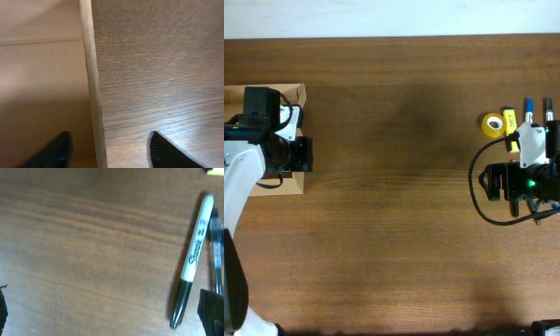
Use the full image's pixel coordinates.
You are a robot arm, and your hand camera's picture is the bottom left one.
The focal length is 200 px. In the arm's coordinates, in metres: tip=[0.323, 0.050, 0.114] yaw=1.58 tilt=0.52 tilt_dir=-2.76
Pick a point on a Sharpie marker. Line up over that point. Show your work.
Sharpie marker: at (192, 258)
Going straight down, the gripper lands at: (129, 265)
Gap right in the picture ≈ 0.063 m
Gap up in the picture ≈ 0.010 m
Picture right, in the arm's axes = (cos(yaw), sin(yaw)) = (cos(1.58), sin(1.58)) = (-0.009, 1.000)
Picture up, in the arm's axes = (-sin(yaw), cos(yaw)) = (-1.000, -0.009)
Move = gap right · picture right + gap up · picture up = 0.063 · (-0.009, 1.000) + 0.010 · (-1.000, -0.009) = (-0.011, 0.063) m
New position = tip + move = (0.323, 0.050) + (-0.011, 0.063) = (0.312, 0.113) m
Distance to move = √((-0.011)² + 0.063²) = 0.064 m
Lined up already (within 0.02 m)? 0.064 ≥ 0.02, so no
